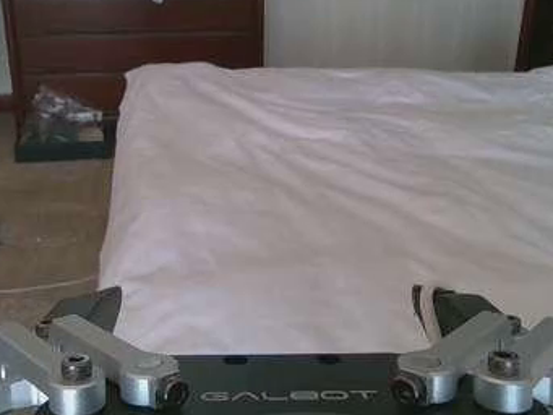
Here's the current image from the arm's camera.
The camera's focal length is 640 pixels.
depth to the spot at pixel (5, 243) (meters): 2.00
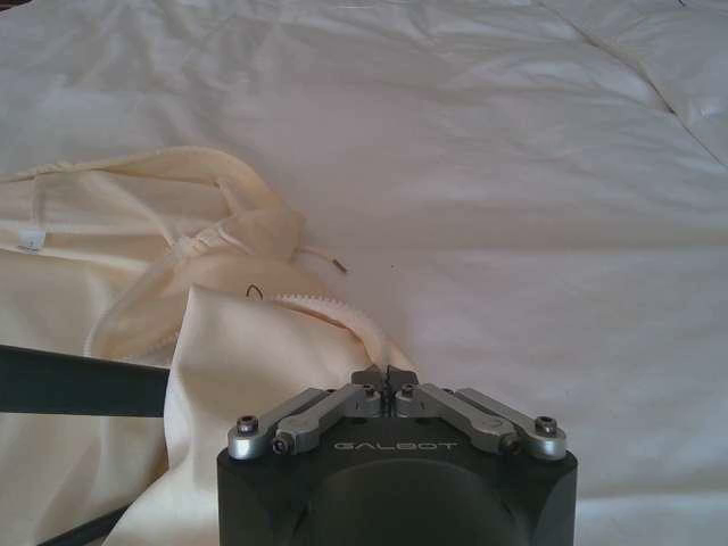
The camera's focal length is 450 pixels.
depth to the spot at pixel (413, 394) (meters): 0.16
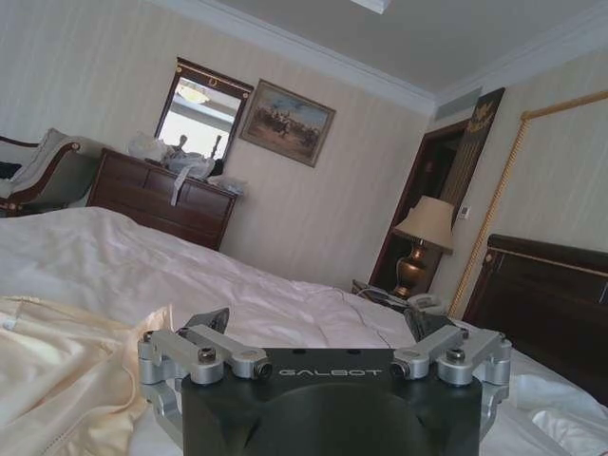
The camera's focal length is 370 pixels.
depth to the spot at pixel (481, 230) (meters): 2.39
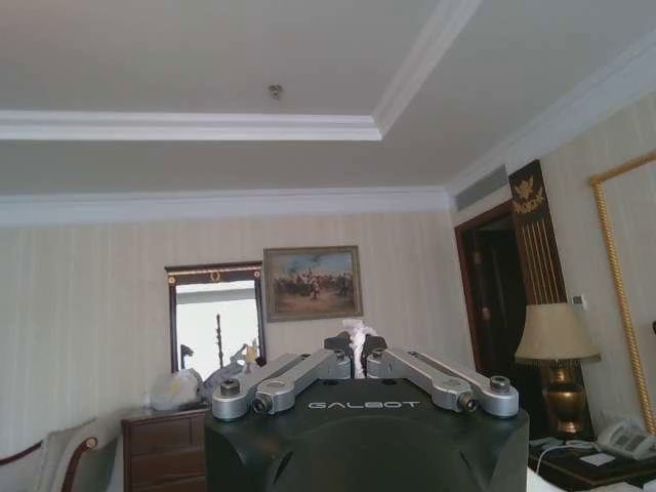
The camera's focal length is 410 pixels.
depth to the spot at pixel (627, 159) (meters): 2.07
